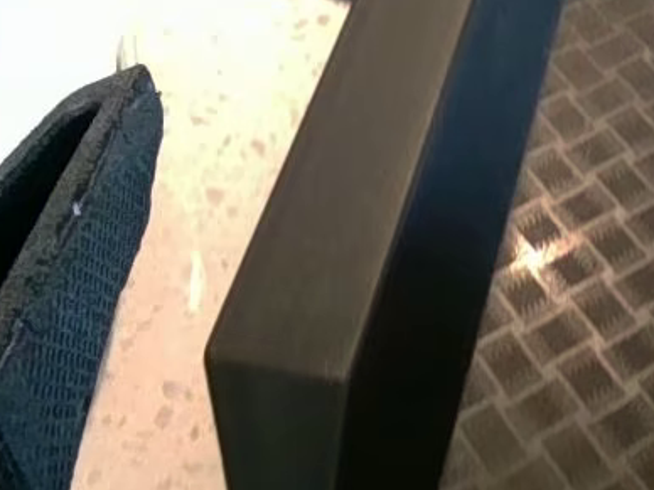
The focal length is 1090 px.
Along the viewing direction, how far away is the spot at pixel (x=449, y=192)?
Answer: About 0.204 m from the camera.
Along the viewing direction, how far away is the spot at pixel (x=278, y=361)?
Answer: About 0.182 m from the camera.
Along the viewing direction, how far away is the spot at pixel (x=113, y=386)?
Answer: About 0.218 m from the camera.
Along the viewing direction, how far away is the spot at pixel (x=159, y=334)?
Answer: About 0.226 m from the camera.
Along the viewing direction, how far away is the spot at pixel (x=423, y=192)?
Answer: About 0.197 m from the camera.
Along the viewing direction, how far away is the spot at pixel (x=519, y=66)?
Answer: About 0.232 m from the camera.
